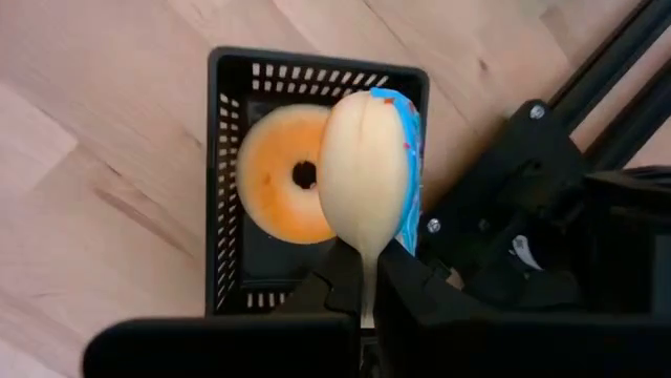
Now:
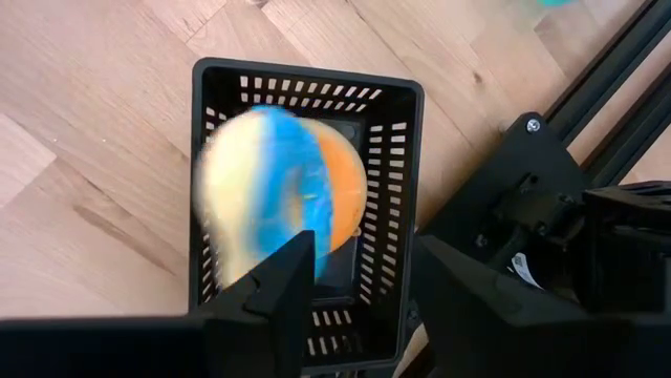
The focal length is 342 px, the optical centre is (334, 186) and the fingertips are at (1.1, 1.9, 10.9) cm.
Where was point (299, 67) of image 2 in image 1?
[310, 55]
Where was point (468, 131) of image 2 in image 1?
[472, 118]
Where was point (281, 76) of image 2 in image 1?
[292, 64]
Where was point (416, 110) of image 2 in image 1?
[422, 97]
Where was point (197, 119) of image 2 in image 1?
[213, 105]
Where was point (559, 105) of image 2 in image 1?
[564, 92]
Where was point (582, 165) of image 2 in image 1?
[586, 151]
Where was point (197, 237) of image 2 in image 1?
[213, 217]
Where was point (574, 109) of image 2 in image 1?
[578, 96]
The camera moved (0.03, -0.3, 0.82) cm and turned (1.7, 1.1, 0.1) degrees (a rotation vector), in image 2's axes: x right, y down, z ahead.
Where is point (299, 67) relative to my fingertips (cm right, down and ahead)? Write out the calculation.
Match in image 1: (310, 55)
Lens distortion: small
Without the rotation = (310, 55) rotated by (-1.7, -1.1, -0.1) degrees = (303, 66)
Disparity in x = 303 - 299 = 4 px, too small to triangulate
Depth ≈ 16.2 cm
Right of the camera = (x - centre x) × depth / focal length = (299 - 334) × 16.2 / 342 = -1.7 cm
Down from the camera = (y - centre y) × depth / focal length = (67 - 186) × 16.2 / 342 = -5.6 cm
From the fingertips = (right, down, depth) - fingertips = (-1.7, -5.6, 16.2) - (1.1, 1.9, 10.9) = (-2.8, -7.5, 5.3) cm
If I closed now, would that point be between the fingertips? no
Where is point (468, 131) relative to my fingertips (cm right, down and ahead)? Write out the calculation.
Match in image 1: (472, 118)
Lens distortion: small
Without the rotation = (472, 118) rotated by (-1.7, -1.1, -0.1) degrees = (464, 129)
Disparity in x = 464 - 468 = -4 px, too small to triangulate
Depth ≈ 24.4 cm
Right of the camera = (x - centre x) × depth / focal length = (468 - 334) × 24.4 / 342 = 9.6 cm
Down from the camera = (y - centre y) × depth / focal length = (131 - 186) × 24.4 / 342 = -3.9 cm
From the fingertips = (right, down, depth) - fingertips = (9.6, -3.9, 24.4) - (1.1, 1.9, 10.9) = (8.5, -5.8, 13.5) cm
If I closed now, would that point be between the fingertips? no
